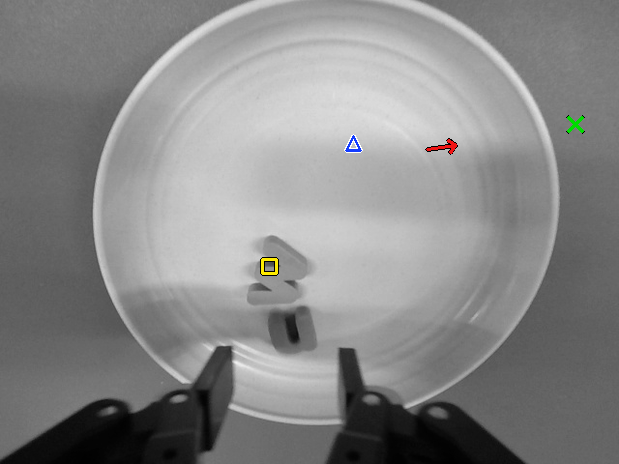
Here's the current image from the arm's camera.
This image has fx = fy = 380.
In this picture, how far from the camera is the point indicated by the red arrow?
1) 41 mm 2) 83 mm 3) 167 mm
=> 3
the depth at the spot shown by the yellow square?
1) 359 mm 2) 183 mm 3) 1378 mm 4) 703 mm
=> 2
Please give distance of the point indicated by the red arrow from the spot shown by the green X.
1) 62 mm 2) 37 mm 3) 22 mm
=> 1
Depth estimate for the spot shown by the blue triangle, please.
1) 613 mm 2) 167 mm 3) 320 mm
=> 2
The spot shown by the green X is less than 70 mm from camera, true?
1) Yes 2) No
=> 2
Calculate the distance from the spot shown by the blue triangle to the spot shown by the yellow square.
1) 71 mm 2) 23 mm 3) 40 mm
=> 1
